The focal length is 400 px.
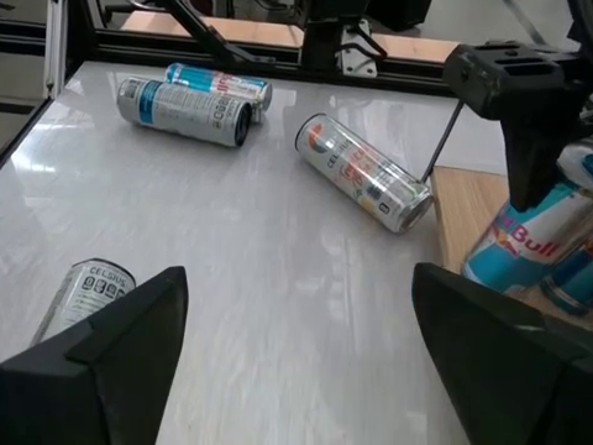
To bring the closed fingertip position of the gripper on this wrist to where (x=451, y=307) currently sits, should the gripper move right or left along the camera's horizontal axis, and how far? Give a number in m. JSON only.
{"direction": "right", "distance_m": 0.033}

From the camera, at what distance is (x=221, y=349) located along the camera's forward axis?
1.073 feet

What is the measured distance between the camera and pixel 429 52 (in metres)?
0.703

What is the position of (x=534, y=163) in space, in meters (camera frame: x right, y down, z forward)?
(0.134, -0.033, 0.237)

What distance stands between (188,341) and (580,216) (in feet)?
0.946

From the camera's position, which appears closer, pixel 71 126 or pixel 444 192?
pixel 444 192

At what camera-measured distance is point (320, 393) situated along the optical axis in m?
0.315

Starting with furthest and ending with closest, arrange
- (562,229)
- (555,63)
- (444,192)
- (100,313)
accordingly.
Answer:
(444,192) → (562,229) → (555,63) → (100,313)

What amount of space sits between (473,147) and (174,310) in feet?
1.752

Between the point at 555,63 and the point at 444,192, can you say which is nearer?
the point at 555,63

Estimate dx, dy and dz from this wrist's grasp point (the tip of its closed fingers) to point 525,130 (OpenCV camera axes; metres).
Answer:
(0.123, -0.068, 0.117)

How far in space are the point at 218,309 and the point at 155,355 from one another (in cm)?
27.7

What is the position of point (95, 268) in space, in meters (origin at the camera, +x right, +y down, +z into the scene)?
(-0.156, 0.036, 0.297)

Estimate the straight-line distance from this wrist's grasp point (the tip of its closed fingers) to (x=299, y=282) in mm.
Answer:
271

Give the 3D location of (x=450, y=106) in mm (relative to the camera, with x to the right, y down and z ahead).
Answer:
(223, -169, 603)

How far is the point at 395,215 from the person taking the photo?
1.313ft

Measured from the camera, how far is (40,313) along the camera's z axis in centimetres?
32.6

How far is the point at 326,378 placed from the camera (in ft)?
1.059

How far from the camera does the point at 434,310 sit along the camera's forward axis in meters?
0.098

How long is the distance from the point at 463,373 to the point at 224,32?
0.736 metres

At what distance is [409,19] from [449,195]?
254.9cm

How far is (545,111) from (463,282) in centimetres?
14.8

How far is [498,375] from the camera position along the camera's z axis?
77mm

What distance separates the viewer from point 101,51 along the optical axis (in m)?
0.578

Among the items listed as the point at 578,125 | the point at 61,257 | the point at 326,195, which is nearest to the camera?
the point at 578,125

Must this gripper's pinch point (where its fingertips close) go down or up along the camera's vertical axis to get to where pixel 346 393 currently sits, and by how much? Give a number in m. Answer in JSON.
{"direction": "down", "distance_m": 0.116}

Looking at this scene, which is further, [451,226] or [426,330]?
[451,226]
